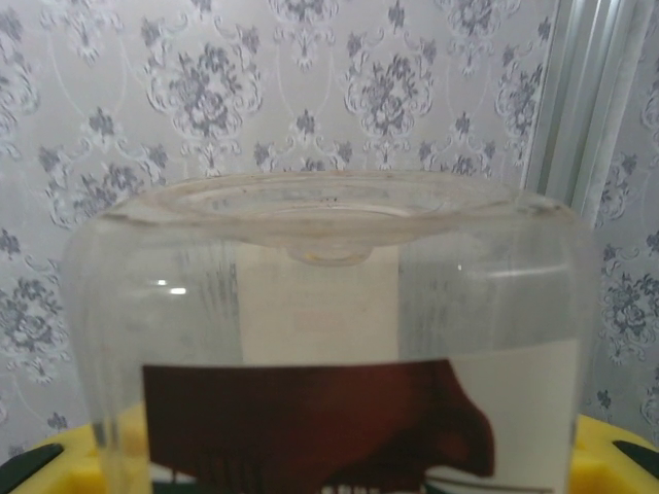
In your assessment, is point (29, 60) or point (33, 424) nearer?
point (29, 60)

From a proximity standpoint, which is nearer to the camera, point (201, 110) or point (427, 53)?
point (201, 110)

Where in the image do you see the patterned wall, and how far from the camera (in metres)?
(206, 94), 0.231 metres

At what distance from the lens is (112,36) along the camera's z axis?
0.683 feet

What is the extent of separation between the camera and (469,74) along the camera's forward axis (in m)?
0.28

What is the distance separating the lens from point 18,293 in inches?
9.26

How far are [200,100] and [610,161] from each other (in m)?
0.28

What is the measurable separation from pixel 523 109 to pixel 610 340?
186 mm

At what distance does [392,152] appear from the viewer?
0.915ft

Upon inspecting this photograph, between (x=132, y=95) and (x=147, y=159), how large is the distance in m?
0.04

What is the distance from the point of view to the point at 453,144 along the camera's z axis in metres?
0.29

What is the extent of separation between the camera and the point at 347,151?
0.881 feet

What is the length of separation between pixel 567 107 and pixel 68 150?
1.074 feet

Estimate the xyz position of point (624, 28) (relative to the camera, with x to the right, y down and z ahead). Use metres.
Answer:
(0.194, -0.145, 0.264)

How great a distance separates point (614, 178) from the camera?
0.933ft

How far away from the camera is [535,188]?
0.32 meters

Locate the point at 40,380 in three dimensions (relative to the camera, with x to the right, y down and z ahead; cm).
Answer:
(-18.7, 8.6, 25.7)

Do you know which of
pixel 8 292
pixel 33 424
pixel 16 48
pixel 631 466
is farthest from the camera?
pixel 33 424

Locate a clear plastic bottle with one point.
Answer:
(330, 309)
